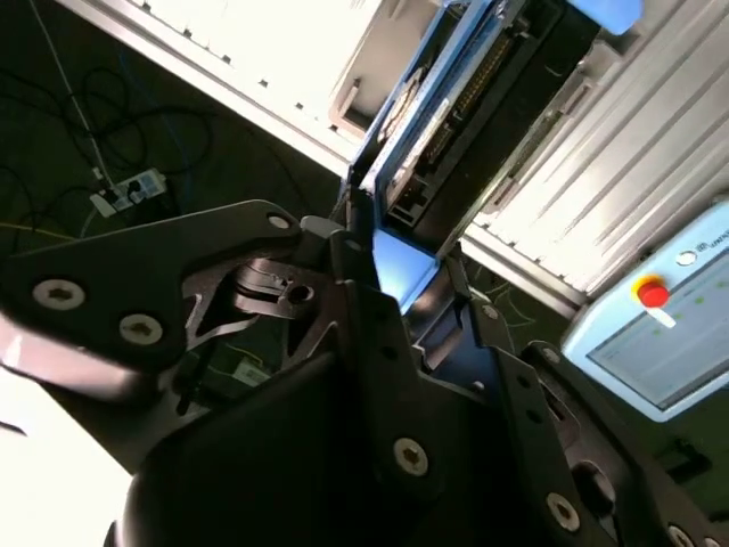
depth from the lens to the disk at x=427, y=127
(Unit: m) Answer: 0.126 m
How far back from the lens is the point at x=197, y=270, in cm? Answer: 8.5 cm
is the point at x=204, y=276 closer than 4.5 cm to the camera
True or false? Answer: False
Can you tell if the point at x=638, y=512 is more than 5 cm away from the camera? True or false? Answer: True
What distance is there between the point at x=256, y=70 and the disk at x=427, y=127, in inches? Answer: 13.8 in
